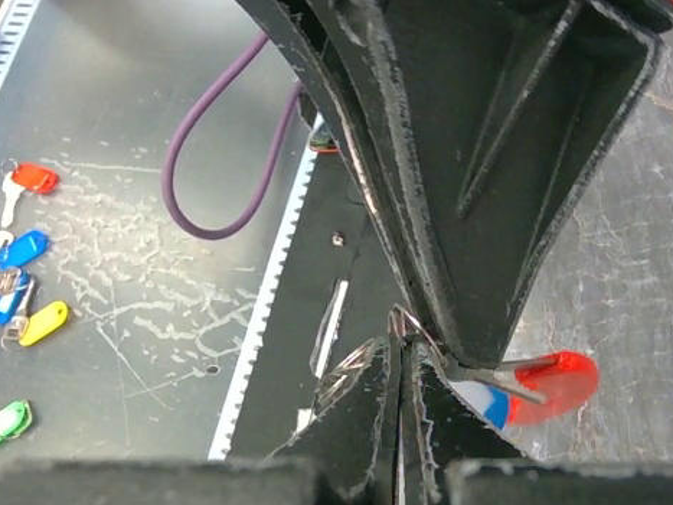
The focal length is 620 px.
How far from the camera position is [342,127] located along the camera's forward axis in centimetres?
14.2

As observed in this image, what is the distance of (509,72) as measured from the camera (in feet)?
0.42

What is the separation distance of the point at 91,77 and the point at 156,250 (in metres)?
0.20

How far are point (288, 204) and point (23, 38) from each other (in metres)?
0.36

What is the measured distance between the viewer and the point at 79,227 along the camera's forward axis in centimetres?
55.4

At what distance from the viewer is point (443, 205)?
0.13 m

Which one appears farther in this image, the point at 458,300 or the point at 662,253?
the point at 662,253

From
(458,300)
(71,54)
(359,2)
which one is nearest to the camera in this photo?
(359,2)

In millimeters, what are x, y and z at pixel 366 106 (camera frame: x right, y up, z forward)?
(6, 29, 125)

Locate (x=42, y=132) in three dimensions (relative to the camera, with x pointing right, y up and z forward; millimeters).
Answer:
(-265, 109, 607)

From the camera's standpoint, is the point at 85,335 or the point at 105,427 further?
the point at 85,335

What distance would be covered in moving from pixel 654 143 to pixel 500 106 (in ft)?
1.13

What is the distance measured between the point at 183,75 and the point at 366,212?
0.23 m

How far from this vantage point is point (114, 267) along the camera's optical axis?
1.734 ft

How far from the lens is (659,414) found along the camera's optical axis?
0.36m

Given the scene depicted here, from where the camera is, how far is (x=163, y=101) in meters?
0.57

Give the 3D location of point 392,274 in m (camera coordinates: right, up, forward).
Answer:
(0.041, -0.016, 0.444)

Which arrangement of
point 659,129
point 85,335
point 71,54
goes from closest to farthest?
point 659,129, point 85,335, point 71,54

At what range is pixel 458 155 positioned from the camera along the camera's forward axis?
12.9cm

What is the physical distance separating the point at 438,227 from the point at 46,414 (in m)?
0.47

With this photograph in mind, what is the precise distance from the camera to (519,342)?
40.2cm

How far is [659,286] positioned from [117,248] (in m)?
0.42

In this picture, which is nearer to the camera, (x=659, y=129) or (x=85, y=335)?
(x=659, y=129)
